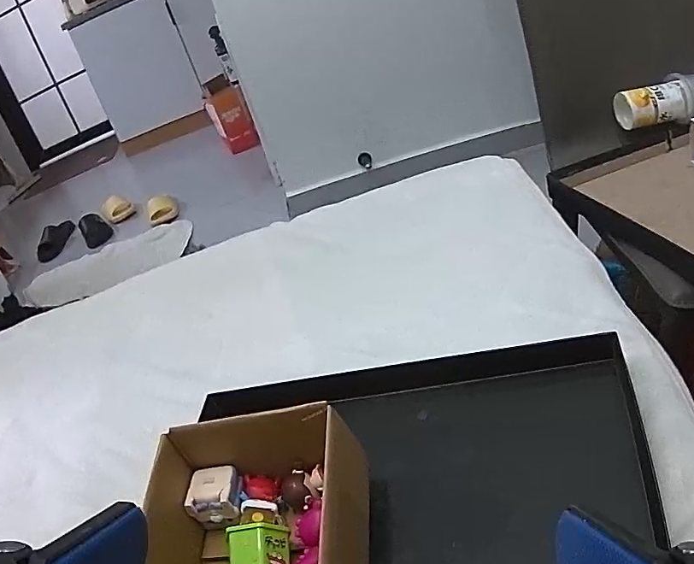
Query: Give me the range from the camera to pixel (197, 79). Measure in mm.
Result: 2813 millimeters.
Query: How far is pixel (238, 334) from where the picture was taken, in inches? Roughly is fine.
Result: 30 inches.
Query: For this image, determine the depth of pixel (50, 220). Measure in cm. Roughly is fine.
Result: 259 centimeters.
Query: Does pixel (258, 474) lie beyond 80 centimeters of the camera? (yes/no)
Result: No.
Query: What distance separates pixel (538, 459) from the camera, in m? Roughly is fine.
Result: 0.48 meters.
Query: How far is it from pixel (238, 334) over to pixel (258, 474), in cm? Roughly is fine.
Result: 26 centimeters.
